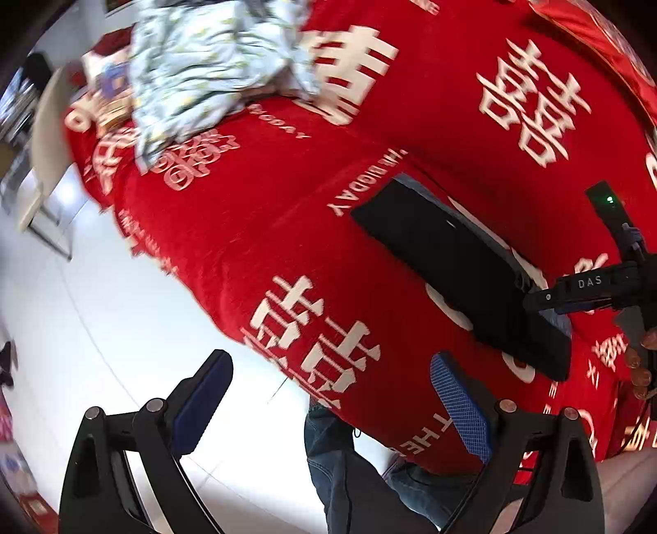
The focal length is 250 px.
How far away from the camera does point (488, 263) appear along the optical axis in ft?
1.36

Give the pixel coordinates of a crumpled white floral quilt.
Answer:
[205,66]

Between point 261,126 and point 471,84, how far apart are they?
0.48 m

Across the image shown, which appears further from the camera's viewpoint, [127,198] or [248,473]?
[248,473]

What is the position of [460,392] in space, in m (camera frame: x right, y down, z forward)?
(0.050, 0.043, 0.080)

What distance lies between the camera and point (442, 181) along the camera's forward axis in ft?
1.67

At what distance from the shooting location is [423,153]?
0.50m

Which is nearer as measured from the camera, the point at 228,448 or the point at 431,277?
the point at 431,277

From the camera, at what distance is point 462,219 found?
1.424ft

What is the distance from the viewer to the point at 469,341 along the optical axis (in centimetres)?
37.0

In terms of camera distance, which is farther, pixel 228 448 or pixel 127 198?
pixel 228 448

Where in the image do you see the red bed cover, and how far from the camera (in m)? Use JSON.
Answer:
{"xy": [288, 206], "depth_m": 0.443}

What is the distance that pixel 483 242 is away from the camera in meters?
0.43

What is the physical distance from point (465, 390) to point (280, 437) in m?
0.89

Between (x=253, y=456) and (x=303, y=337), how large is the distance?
0.70m

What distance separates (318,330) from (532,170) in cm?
52.8

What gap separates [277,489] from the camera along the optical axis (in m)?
0.70

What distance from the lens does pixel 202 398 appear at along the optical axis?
0.278 ft

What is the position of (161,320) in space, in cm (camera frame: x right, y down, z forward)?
(-67.4, 16.5, 85.2)
